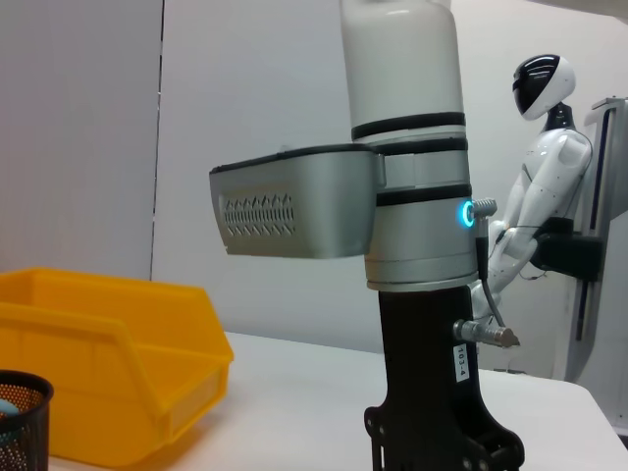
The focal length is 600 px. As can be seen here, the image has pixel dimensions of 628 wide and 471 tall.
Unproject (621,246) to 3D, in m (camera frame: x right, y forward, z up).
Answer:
(0.968, 1.862, -0.028)

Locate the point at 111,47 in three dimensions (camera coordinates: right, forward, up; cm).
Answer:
(-24.6, 75.7, 23.9)

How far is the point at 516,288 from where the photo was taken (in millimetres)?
2398

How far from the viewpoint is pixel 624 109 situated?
6.025ft

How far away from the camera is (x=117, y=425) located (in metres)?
0.448

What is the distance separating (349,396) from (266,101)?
43.6 cm

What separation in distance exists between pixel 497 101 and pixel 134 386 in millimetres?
2203

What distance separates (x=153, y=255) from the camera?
90.4cm

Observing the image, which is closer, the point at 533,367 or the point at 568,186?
the point at 568,186

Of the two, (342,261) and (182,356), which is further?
(342,261)

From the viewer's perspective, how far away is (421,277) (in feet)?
0.996

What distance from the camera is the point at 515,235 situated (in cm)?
186.1

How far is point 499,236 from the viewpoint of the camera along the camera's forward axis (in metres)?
1.920

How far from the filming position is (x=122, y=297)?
57.5 cm

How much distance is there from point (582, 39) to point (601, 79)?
0.168m

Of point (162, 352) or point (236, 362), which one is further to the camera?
point (236, 362)

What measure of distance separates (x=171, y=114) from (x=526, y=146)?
181.2 centimetres

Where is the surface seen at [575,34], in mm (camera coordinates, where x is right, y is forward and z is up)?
(1013, 2285, 770)

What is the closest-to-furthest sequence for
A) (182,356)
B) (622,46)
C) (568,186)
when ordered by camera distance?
(182,356) → (568,186) → (622,46)

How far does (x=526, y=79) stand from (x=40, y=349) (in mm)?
1881

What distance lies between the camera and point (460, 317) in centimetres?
31.1

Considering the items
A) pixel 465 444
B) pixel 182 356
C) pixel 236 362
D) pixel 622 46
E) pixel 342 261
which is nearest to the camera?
pixel 465 444

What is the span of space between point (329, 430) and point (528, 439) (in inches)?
7.62
